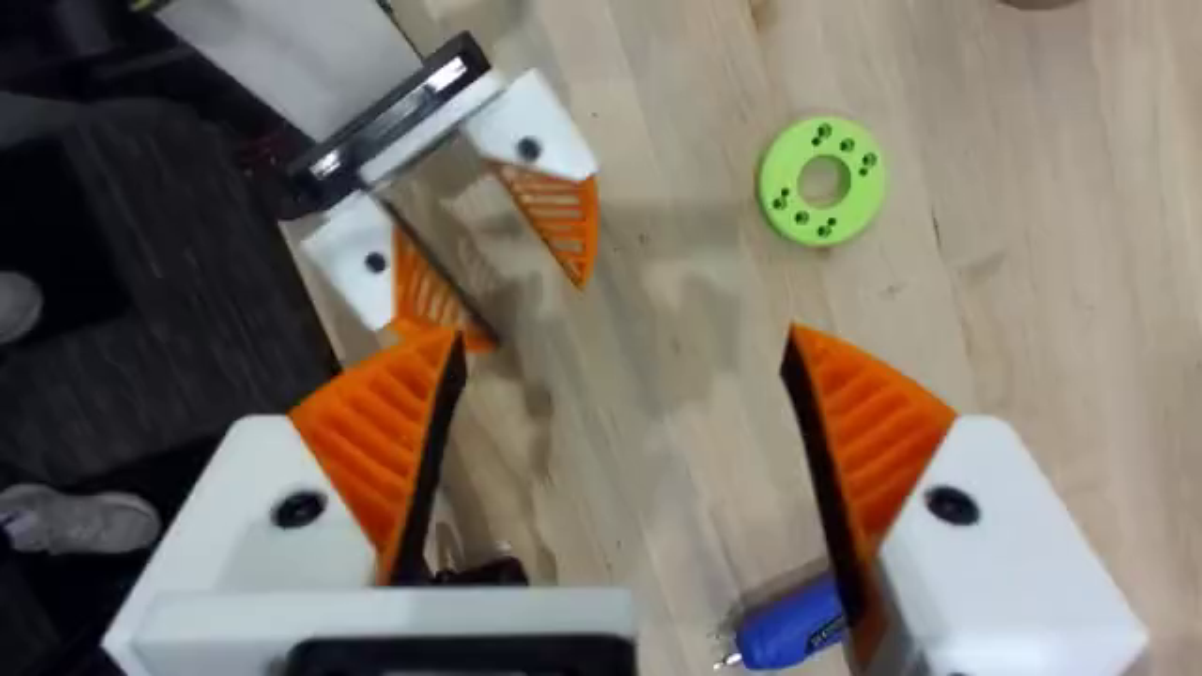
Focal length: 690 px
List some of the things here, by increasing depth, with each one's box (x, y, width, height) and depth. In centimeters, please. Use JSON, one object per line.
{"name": "green plastic ring", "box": [757, 116, 129, 132], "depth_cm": 47.7}
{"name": "blue screwdriver", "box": [714, 575, 133, 95], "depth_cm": 52.9}
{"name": "gray shoe", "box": [0, 484, 162, 70], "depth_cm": 126.6}
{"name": "gray shoe", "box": [0, 270, 43, 76], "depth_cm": 128.0}

